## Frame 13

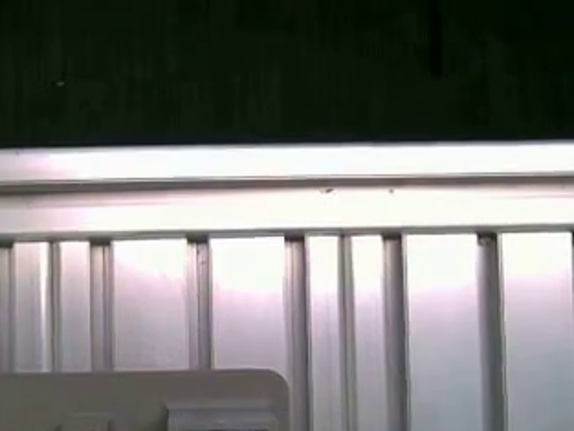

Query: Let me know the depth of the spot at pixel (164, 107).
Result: 110.6 centimetres
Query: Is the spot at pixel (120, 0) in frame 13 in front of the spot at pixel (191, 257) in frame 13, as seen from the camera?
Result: no
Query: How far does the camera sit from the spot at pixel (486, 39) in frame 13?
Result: 119.3 centimetres
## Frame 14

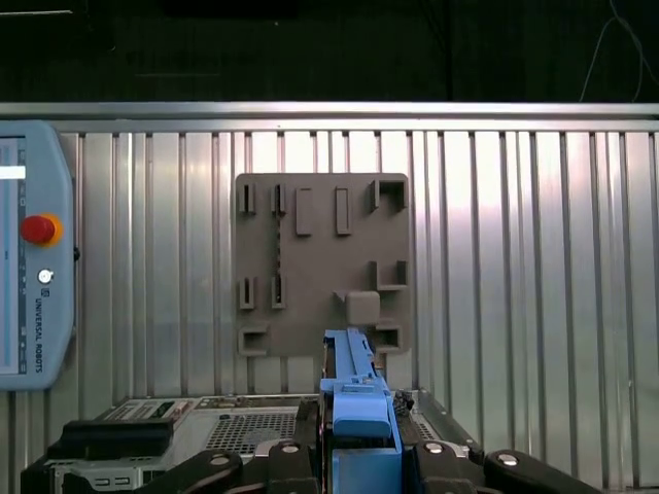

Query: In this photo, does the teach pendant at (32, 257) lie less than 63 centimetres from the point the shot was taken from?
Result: yes
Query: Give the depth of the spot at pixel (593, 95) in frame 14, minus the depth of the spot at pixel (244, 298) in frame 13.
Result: 107.0 centimetres
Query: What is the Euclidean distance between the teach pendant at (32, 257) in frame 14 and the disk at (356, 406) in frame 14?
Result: 44.9 centimetres
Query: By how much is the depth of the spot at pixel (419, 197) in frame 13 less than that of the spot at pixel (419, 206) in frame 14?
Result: 19.2 centimetres
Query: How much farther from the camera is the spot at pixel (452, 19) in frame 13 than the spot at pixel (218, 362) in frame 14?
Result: 70.8 centimetres
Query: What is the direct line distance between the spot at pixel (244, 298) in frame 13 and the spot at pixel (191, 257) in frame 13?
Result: 2.7 centimetres
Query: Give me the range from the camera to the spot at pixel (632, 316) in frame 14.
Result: 51.2 centimetres
